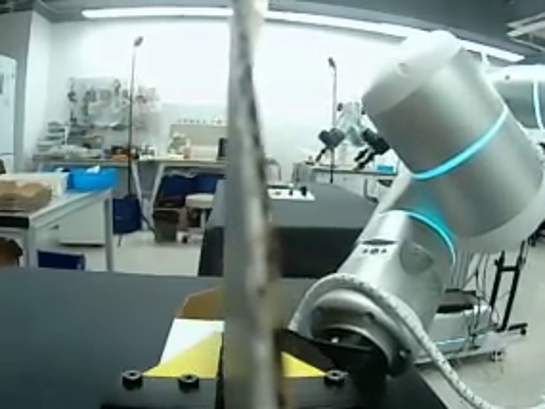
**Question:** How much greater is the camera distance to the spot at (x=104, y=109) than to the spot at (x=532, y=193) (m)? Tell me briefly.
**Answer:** About 4.22 metres.

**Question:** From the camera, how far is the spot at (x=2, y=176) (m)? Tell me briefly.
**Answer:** Maybe 1.57 metres.

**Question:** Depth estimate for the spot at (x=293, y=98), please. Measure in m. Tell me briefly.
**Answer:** Close to 4.83 metres.

